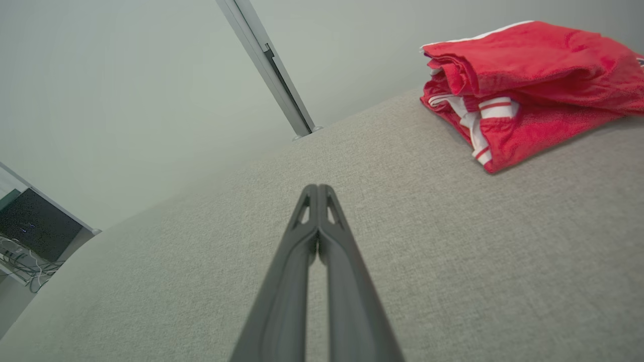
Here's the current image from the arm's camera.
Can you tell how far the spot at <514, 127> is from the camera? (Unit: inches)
Maybe 8.1 inches.
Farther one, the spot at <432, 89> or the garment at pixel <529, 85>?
I think the spot at <432, 89>.
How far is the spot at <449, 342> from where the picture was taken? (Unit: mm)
The spot at <449, 342> sits about 144 millimeters away.
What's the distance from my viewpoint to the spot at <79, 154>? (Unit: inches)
Roughly 31.4 inches.
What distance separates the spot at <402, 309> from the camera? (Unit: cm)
That's 16.6 centimeters.
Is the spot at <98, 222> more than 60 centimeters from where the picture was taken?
Yes
